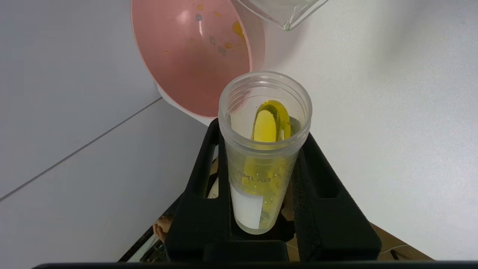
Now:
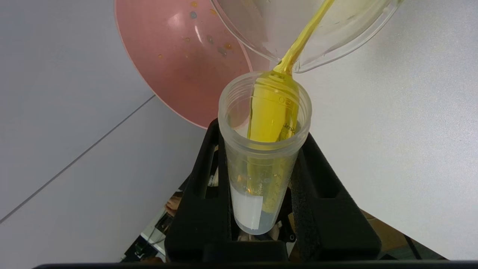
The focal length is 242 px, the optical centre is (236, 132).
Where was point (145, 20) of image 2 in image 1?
[156, 18]
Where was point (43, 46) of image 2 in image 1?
[62, 35]
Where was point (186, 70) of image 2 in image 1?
[189, 67]
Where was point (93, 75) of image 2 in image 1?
[101, 71]
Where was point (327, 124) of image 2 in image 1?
[317, 119]
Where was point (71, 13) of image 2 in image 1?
[90, 11]
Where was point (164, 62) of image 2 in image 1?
[169, 59]
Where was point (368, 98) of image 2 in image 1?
[353, 89]
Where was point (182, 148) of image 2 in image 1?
[177, 162]
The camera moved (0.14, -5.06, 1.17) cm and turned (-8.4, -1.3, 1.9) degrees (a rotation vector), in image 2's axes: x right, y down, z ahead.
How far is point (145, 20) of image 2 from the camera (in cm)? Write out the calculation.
Same point in image 1: (156, 18)
Lens distortion: small
Corrected for the turn = (156, 18) rotated by (8.4, 1.3, -1.9) degrees = (151, -25)
Parallax in y = -25 - 20 = -45 px
Pixels from centre = -25 - 132 = -157 px
Depth = (focal length * move down - pixels from centre * move ahead) / parallax = (242 * (-5.06) - (-157) * 1.17) / (-45) = (-1224.52 - (-183.69)) / (-45) = -1040.83 / (-45) = 23.1 cm
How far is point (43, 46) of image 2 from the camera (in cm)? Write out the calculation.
Same point in image 1: (62, 35)
Lens distortion: small
Corrected for the turn = (62, 35) rotated by (8.4, 1.3, -1.9) degrees = (54, -1)
Parallax in y = -1 - 46 = -47 px
Pixels from centre = -1 - 132 = -133 px
Depth = (focal length * move down - pixels from centre * move ahead) / parallax = (242 * (-5.06) - (-133) * 1.17) / (-47) = (-1224.52 - (-155.61)) / (-47) = -1068.91 / (-47) = 22.7 cm
